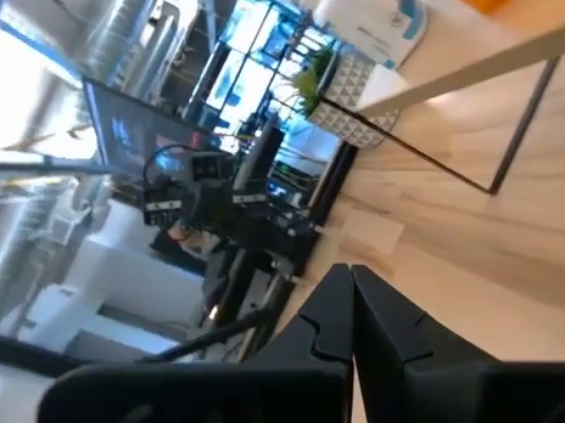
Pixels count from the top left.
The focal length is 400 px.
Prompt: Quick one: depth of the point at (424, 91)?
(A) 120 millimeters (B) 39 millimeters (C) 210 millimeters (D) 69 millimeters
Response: C

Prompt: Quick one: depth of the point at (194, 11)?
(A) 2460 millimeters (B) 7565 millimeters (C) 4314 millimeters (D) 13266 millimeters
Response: C

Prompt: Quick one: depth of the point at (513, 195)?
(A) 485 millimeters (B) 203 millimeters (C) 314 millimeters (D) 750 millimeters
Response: C

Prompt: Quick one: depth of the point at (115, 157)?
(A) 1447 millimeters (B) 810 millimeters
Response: A

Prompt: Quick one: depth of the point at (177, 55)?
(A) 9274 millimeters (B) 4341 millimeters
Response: B

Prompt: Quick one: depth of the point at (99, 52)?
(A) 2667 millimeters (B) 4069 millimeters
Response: B

